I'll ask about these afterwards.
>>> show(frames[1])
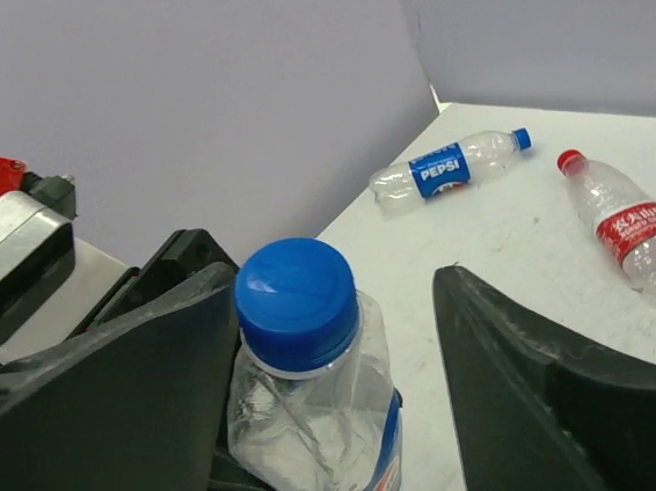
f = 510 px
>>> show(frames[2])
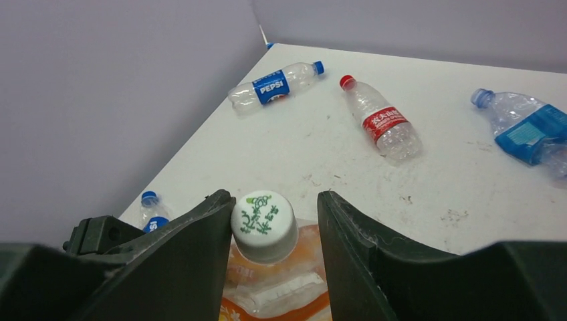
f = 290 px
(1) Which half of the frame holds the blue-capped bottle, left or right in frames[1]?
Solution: right
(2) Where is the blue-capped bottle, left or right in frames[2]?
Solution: left
